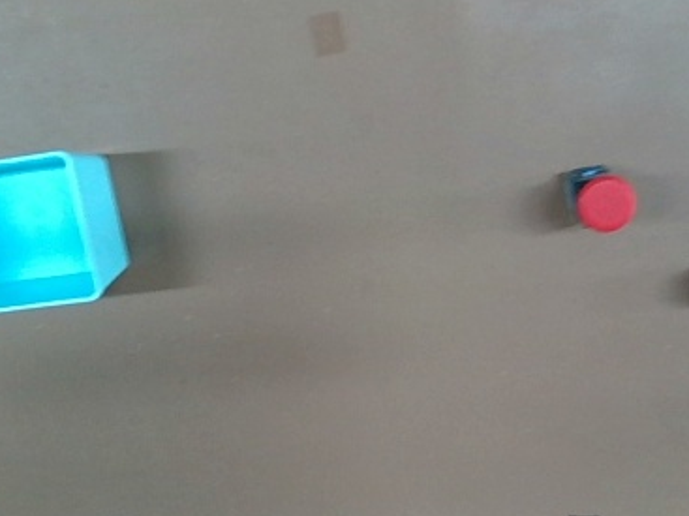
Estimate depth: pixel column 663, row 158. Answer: ~54 centimetres
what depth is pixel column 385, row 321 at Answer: ~59 centimetres
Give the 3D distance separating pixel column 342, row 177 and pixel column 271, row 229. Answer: ~7 centimetres
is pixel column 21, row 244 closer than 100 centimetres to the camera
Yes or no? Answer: Yes
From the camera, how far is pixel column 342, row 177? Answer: ~57 centimetres
